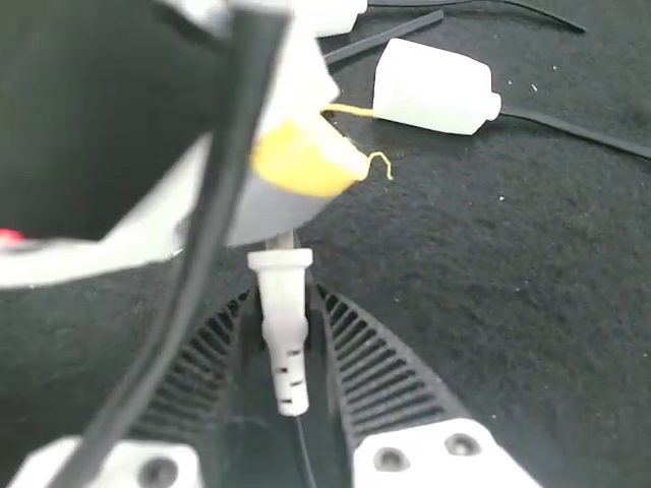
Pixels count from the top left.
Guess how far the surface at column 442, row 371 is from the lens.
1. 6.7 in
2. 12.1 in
1
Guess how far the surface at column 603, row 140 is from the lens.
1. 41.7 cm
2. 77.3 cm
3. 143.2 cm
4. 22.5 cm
4
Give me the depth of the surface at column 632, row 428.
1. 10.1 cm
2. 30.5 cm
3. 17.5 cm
3
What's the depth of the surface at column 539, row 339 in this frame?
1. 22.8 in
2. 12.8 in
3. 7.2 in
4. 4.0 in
3
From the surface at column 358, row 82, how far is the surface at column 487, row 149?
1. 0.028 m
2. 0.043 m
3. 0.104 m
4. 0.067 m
4
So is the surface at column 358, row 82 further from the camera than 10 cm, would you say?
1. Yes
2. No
1
